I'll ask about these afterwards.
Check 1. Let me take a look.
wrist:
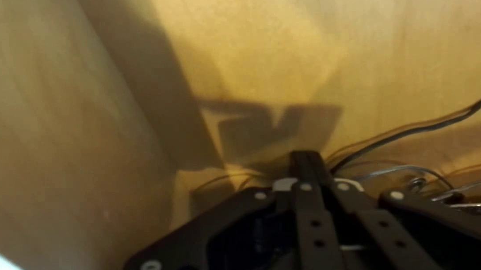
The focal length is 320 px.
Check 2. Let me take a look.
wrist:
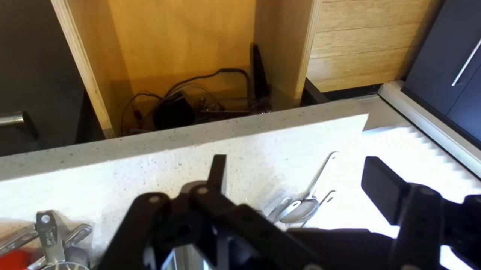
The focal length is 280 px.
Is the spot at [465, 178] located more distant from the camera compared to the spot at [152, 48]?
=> yes
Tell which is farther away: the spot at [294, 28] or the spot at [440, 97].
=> The spot at [440, 97] sits farther back.
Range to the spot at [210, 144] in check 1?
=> Close to 16.1 cm.
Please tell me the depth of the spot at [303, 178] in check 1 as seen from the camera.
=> Estimated at 13.4 cm.
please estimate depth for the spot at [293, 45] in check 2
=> Around 35.2 cm.
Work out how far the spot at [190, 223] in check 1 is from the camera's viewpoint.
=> I'd say 10.3 cm.
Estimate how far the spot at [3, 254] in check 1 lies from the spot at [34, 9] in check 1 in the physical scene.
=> About 6.4 cm apart.
